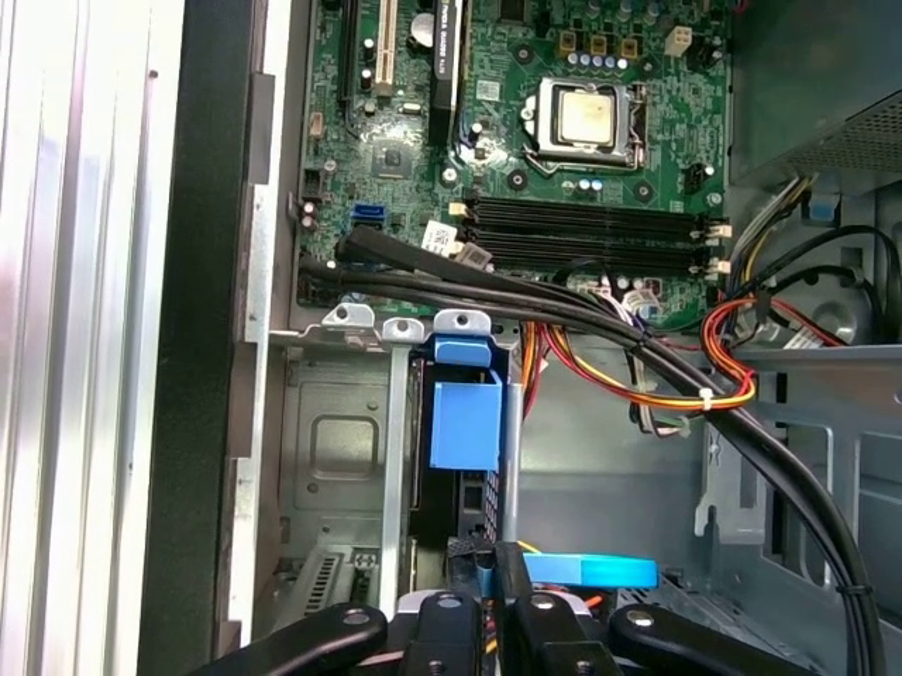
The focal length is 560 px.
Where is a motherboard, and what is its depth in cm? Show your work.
Pixel: (522, 137)
Edge pixels: (304, 155), (723, 163)
Span in pixels = sqrt((723 - 304)**2 + (163 - 155)**2) = 419 px
Actual span ~ 24.4 cm
Depth = focal length * actual span / span in pixels = 560 * 24.4 / 419 = 32.6 cm
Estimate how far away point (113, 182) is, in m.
0.313
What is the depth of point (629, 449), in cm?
33.5
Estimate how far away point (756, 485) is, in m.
0.278
